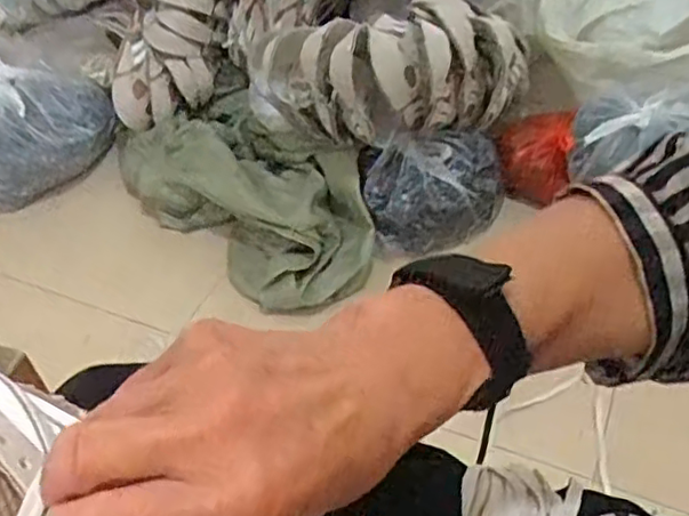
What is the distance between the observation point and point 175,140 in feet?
4.186

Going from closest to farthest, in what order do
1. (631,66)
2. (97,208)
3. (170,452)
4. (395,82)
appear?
(170,452) < (395,82) < (631,66) < (97,208)

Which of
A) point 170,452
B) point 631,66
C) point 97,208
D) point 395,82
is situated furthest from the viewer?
point 97,208

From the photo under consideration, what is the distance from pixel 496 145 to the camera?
3.757ft

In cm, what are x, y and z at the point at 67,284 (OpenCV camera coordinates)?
(-45.4, 4.4, 115.7)

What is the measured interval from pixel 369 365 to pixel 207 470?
0.257ft

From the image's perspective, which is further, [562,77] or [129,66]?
[129,66]

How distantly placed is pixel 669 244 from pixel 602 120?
0.780 meters

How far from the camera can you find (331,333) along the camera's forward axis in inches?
10.34

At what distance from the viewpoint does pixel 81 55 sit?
139.4cm

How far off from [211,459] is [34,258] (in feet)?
3.676

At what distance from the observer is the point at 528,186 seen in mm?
1144

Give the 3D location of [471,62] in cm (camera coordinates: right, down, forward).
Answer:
(18.6, -28.8, 104.4)

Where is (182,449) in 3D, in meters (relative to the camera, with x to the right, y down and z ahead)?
(-0.046, 0.054, 0.200)

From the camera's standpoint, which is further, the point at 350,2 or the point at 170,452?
the point at 350,2

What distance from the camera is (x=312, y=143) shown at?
117.5 cm

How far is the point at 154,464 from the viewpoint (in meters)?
0.202

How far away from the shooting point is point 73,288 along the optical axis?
1.150 metres

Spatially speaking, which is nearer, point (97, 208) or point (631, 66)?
point (631, 66)

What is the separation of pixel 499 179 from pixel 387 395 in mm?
933

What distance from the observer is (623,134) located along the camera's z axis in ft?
3.358

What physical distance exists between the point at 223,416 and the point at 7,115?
3.953 ft

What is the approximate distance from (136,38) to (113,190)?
30.7 centimetres
